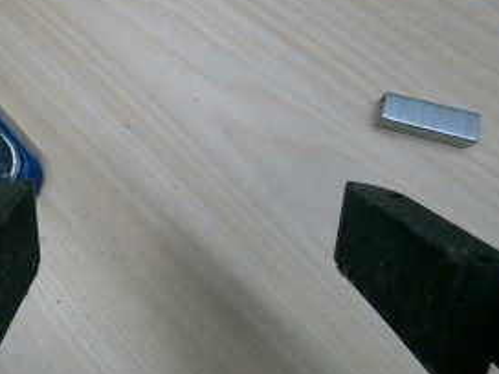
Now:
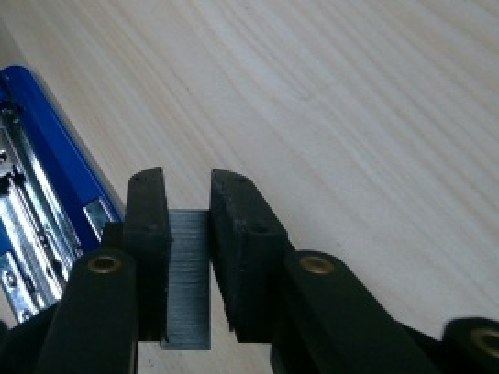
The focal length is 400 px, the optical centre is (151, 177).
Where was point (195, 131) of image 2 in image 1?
[58, 34]
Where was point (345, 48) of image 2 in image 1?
out of view
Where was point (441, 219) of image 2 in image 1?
[277, 61]
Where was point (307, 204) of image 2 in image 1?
[164, 73]
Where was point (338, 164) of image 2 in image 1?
[186, 35]
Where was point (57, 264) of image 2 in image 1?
out of view
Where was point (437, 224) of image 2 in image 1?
[275, 66]
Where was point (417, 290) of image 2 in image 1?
[267, 121]
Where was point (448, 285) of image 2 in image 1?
[291, 111]
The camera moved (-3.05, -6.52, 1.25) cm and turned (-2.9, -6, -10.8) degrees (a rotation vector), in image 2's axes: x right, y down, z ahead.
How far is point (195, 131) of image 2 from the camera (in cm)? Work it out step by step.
Same point in image 1: (58, 34)
Lens distortion: small
Without the rotation = (58, 34) rotated by (2.9, 6, 10.8) degrees = (130, 2)
Disparity in y = 2 - 131 = -129 px
Pixels from centre = 2 - 177 = -175 px
Depth = (focal length * move down - pixels from centre * move ahead) / disparity = (400 * (-6.52) - (-175) * 1.25) / (-129) = (-2608 - (-218.75)) / (-129) = -2389.25 / (-129) = 18.5 cm
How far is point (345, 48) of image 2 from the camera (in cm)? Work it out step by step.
Same point in image 1: out of view, so can't triangulate
Depth by eye: about 18.4 cm
